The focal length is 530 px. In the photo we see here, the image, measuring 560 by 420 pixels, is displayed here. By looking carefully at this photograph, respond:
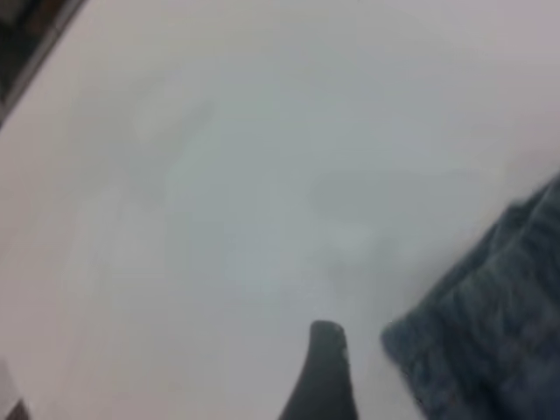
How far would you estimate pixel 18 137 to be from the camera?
616 millimetres

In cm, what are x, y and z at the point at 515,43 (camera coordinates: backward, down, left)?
(-30.6, -9.8, -13.7)

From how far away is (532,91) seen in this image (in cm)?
28.8

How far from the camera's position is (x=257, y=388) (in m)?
0.319

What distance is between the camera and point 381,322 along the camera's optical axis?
289 millimetres

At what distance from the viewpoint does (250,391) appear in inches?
12.64

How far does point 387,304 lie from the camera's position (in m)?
0.291

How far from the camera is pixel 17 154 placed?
0.605 metres

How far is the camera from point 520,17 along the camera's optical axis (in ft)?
1.016

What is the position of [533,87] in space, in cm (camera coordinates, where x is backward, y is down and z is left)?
(-28.9, -6.8, -13.9)

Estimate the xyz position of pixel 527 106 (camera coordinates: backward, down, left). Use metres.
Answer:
(-0.286, -0.058, -0.134)

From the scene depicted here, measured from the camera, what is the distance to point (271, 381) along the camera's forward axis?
0.315 metres
